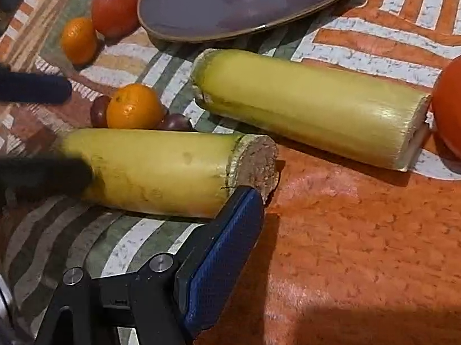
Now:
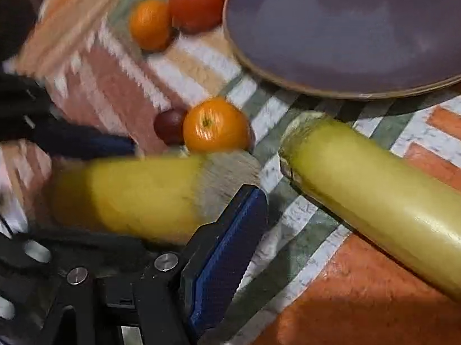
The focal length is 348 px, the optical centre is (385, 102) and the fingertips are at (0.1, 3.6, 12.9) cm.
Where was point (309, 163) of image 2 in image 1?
[216, 79]
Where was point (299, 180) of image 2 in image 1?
[210, 100]
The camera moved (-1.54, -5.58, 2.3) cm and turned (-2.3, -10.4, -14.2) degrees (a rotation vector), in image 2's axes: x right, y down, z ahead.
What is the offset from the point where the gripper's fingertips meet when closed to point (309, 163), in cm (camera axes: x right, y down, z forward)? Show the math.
Same point in image 1: (216, 79)
Lens distortion: large, but it mostly cancels out here
Without the rotation = (216, 79) rotated by (2.3, 10.4, 14.2) degrees = (299, 36)
Shift in y = 36 − 163 = -127 px
Pixels from centre = 36 − 102 = -66 px
Depth = (focal length × move down − pixels from centre × move ahead) ÷ shift = (348 × (-5.58) − (-66) × 2.3) ÷ (-127) = (-1941.84 − (-151.8)) ÷ (-127) = -1790.04 ÷ (-127) = 14.1 cm
Right of the camera = (x − centre x) × depth ÷ focal length = (309 − 385) × 14.1 ÷ 348 = -3.1 cm
Down from the camera = (y − centre y) × depth ÷ focal length = (163 − 102) × 14.1 ÷ 348 = 2.5 cm
From the fingertips = (right, down, depth) − fingertips = (-3.1, 2.5, 14.1) − (0.1, 3.6, 12.9) = (-3.2, -1.1, 1.2) cm
If I closed now, would that point be between the fingertips? maybe
